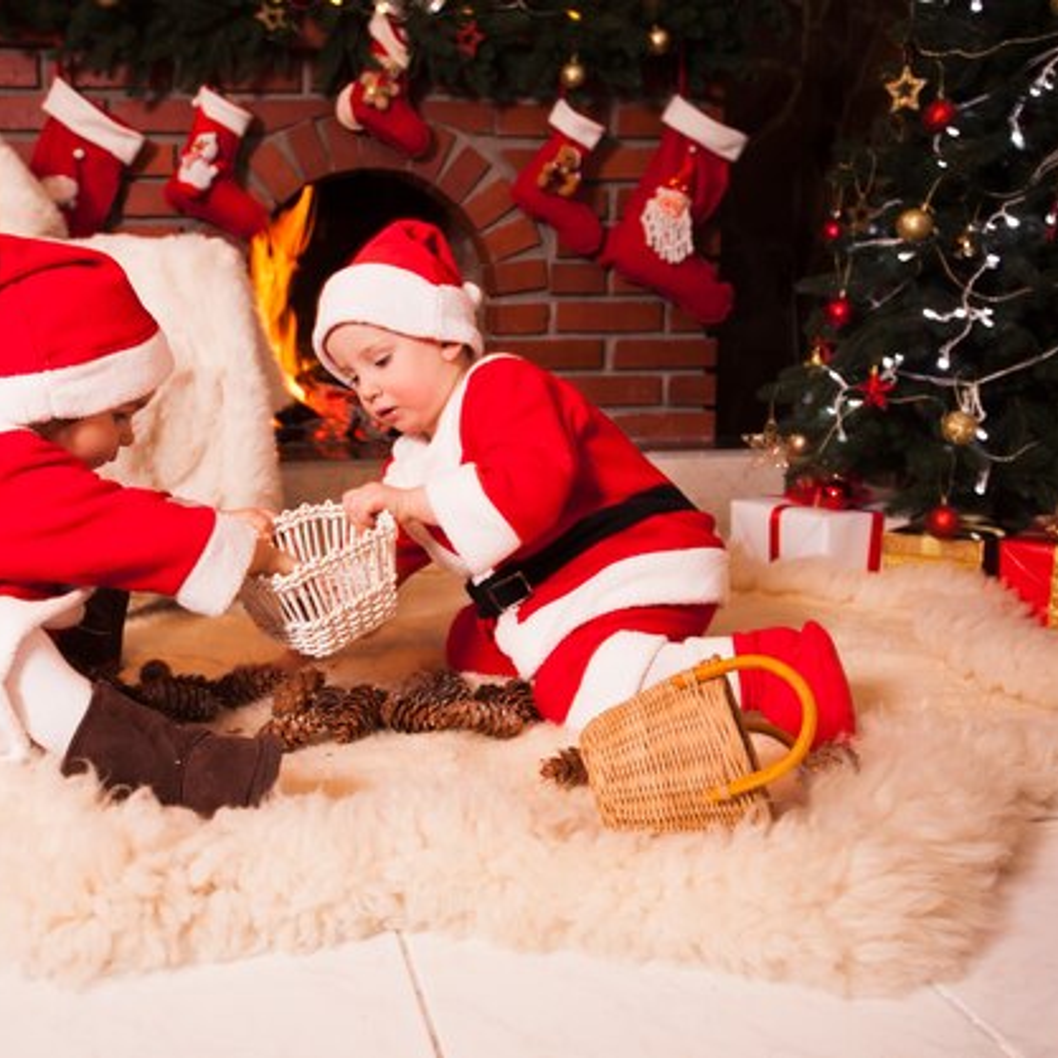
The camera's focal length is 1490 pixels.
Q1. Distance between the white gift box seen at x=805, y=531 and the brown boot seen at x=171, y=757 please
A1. 1.34 m

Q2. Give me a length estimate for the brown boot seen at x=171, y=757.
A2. 0.20 m

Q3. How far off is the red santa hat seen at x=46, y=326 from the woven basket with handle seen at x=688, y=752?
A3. 0.75 m

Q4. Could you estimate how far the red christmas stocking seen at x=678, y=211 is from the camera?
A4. 2.89 m

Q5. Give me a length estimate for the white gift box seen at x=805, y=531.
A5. 0.24 m

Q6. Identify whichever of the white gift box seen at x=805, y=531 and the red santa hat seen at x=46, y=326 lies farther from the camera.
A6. the white gift box

